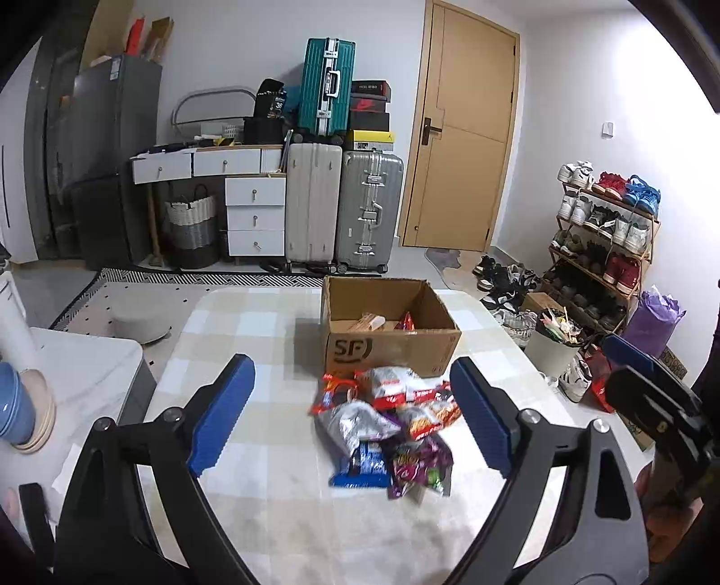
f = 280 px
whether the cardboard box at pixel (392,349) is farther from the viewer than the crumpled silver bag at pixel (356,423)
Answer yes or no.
yes
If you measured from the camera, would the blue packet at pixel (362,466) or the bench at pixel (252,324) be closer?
the blue packet
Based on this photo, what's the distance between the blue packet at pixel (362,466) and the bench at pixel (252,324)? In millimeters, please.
425 millimeters
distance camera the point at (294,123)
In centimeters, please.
159.5 centimeters
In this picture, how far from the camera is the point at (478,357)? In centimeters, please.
56.9 centimeters
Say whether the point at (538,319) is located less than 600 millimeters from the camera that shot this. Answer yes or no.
no
